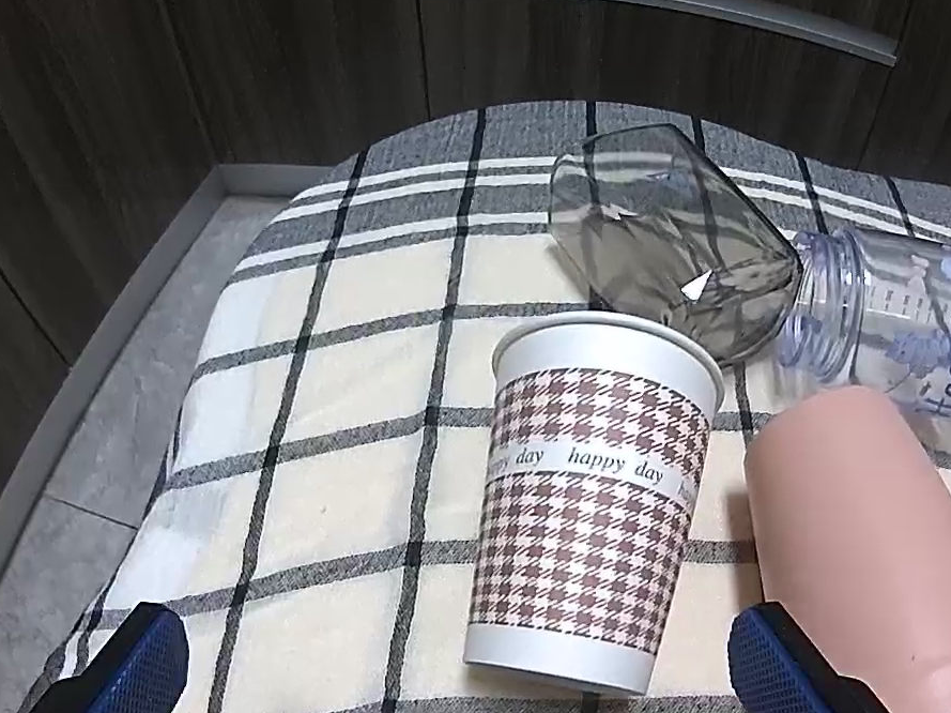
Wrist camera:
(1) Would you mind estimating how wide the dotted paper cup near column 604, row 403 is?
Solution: Around 5.5 cm, I'd say.
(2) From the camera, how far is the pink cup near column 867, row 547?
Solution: It's about 14.3 cm away.
